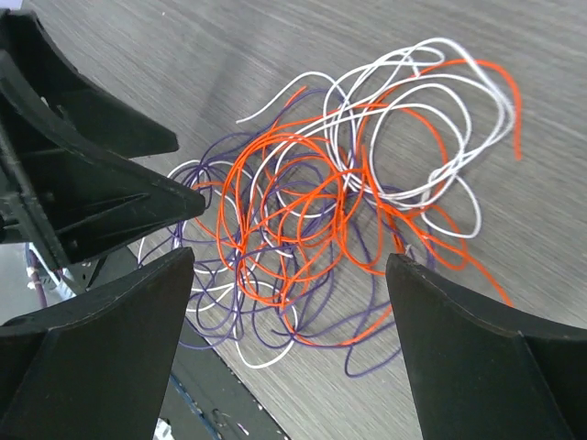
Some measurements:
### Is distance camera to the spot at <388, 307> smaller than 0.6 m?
Yes.

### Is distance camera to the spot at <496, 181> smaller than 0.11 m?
No.

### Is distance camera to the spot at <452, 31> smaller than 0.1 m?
No.

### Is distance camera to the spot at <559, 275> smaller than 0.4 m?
Yes.

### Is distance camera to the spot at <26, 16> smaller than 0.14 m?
No.

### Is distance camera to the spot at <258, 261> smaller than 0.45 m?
Yes.

